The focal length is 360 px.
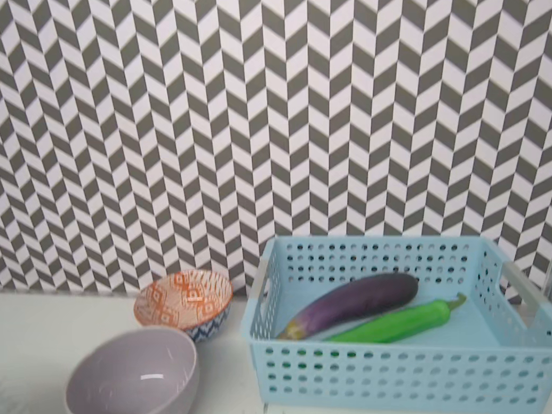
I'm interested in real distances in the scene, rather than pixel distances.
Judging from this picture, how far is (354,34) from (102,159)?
0.346 metres

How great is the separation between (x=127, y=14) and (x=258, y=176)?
22.7 centimetres

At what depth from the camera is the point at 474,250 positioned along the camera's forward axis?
464 millimetres

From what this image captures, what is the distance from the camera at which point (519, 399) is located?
1.036 ft

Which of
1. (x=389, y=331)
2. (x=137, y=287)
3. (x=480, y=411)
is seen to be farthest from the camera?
(x=137, y=287)

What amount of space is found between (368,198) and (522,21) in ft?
0.739

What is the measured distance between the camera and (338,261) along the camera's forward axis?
1.591ft

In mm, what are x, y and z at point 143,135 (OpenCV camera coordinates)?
(-169, -83, 461)

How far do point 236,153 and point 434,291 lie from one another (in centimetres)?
31.4

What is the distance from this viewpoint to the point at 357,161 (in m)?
0.447

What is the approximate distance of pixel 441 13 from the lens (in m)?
0.386

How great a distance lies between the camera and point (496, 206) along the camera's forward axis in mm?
450

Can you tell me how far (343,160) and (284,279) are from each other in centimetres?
17.2

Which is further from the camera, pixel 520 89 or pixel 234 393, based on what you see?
pixel 520 89

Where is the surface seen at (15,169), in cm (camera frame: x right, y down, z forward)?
(-36.3, -4.7, 49.5)

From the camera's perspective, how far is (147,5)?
0.409m

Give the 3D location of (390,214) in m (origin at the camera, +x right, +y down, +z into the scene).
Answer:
(0.148, 0.010, 0.466)

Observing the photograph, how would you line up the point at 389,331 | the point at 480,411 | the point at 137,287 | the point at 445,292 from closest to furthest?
the point at 480,411 → the point at 389,331 → the point at 445,292 → the point at 137,287

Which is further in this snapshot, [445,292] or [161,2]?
[445,292]

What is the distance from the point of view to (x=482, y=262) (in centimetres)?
45.6

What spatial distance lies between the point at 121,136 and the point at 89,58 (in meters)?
0.088

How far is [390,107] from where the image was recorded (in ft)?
1.385

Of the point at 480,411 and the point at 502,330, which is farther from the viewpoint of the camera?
the point at 502,330
